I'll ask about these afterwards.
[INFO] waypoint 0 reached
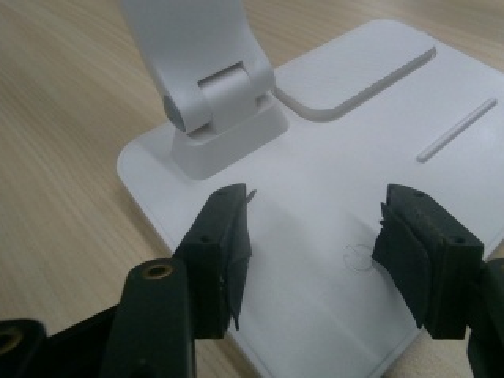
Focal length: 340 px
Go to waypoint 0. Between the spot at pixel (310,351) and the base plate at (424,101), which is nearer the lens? the spot at pixel (310,351)
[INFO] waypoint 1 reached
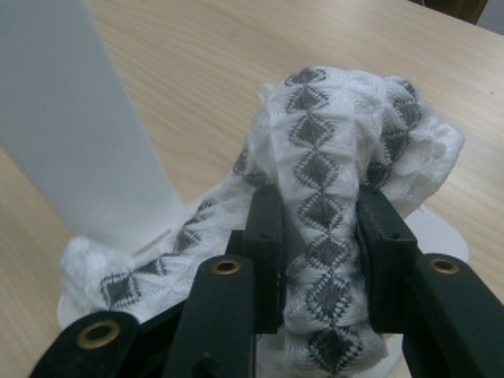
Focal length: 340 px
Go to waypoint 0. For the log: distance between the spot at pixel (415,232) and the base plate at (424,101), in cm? approximately 9.6 centimetres
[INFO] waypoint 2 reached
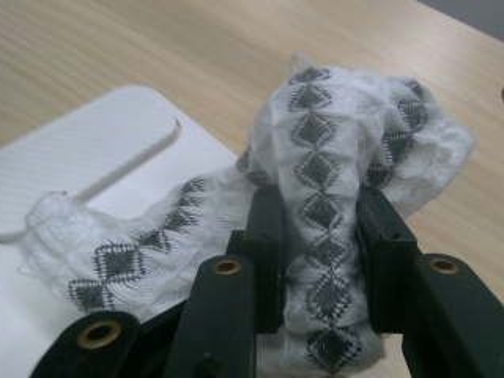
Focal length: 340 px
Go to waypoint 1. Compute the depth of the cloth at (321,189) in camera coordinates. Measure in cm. approximately 8.4 centimetres
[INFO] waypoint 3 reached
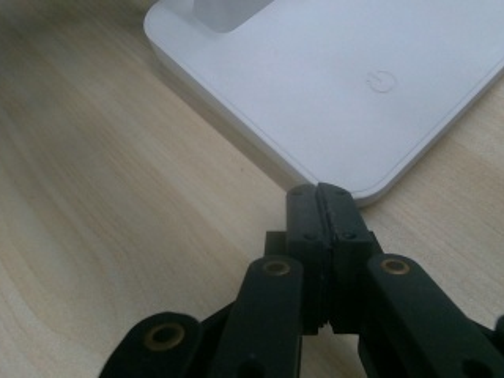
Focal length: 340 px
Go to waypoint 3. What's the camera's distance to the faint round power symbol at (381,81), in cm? approximately 11.7 centimetres
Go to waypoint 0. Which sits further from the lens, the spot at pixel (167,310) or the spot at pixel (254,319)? the spot at pixel (254,319)
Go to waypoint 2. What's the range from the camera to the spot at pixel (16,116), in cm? approximately 19.3 centimetres
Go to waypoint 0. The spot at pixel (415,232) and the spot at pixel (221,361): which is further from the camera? the spot at pixel (221,361)
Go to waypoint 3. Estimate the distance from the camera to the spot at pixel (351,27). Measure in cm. approximately 12.8 centimetres
